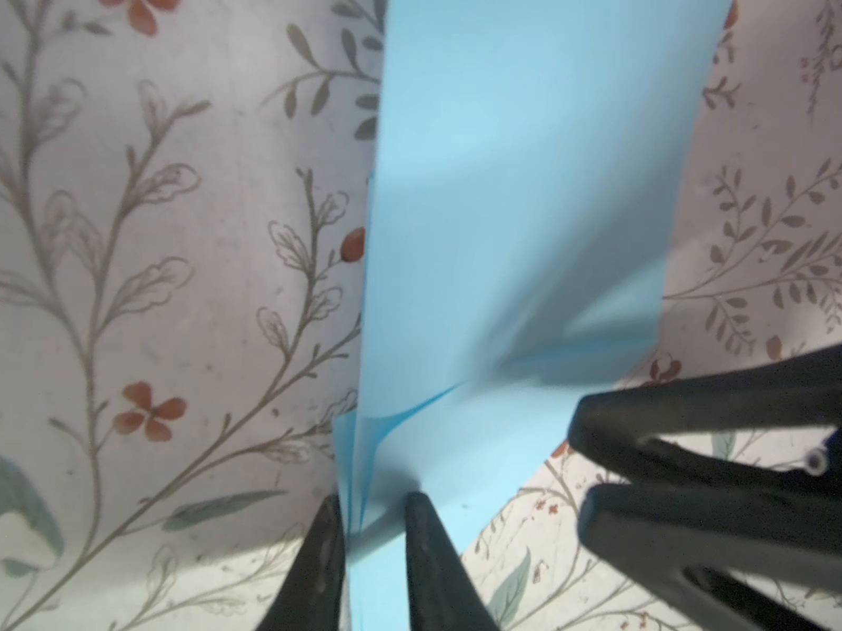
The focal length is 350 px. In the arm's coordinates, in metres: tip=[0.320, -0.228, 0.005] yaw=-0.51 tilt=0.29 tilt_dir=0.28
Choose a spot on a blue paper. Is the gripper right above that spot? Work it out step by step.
Blue paper: pixel (540, 101)
Where the gripper would land: (374, 508)
Offset right in the picture ≈ 0.039 m
Offset up in the picture ≈ 0.096 m
Picture right, in the arm's axes = (cos(yaw), sin(yaw)) = (cos(-0.51), sin(-0.51)) = (0.873, -0.488)
Picture up, in the arm's axes = (-sin(yaw), cos(yaw)) = (0.488, 0.873)
Move = offset right × picture right + offset up × picture up = 0.039 × (0.873, -0.488) + 0.096 × (0.488, 0.873) = (0.081, 0.065) m
New position = tip + move = (0.320, -0.228) + (0.081, 0.065) = (0.401, -0.163) m
Length of the move = √(0.081² + 0.065²) = 0.104 m
Lined up (within 0.02 m)? 0.104 ≥ 0.02, so no
